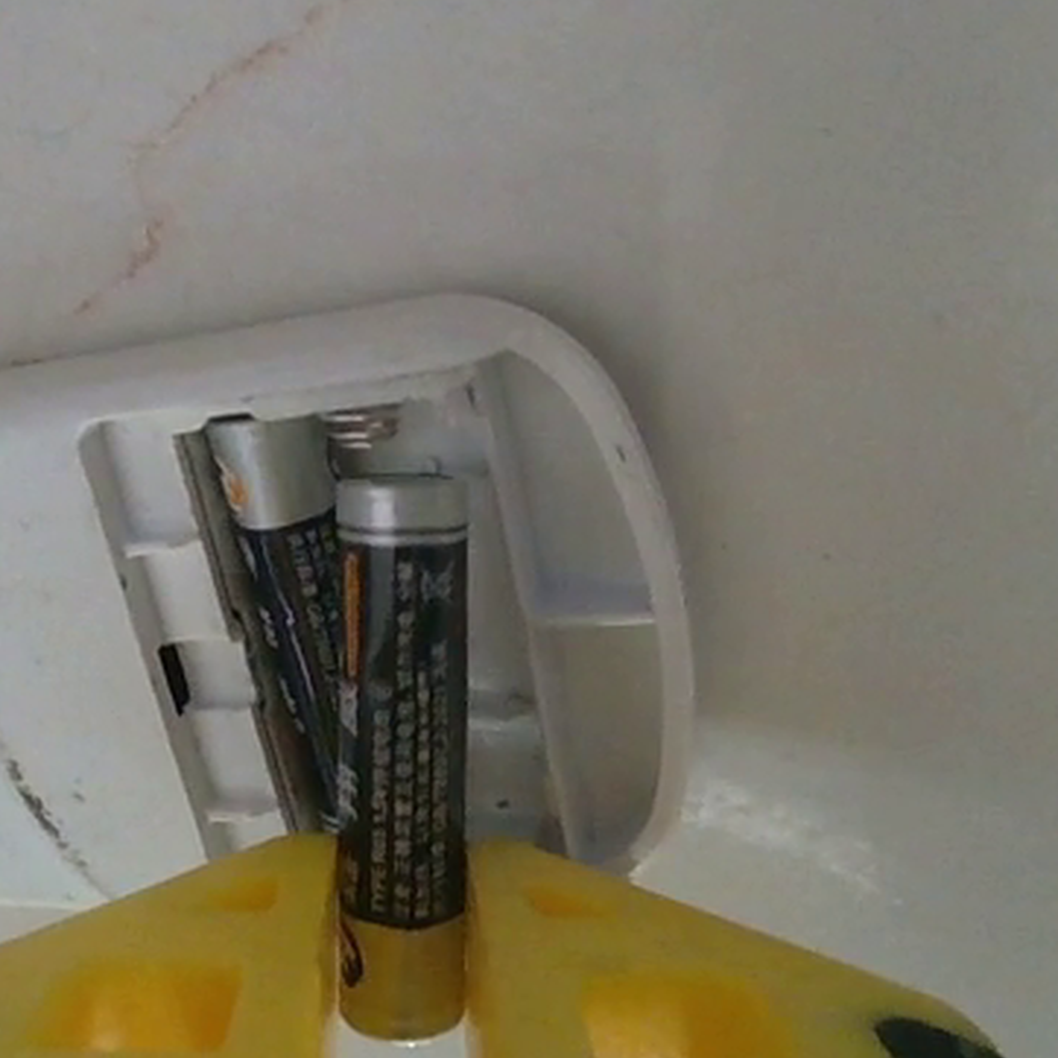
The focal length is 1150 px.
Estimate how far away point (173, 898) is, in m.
0.078
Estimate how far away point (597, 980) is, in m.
0.070
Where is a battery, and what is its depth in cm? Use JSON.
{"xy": [398, 521], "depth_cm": 8.5}
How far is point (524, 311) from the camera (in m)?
0.092
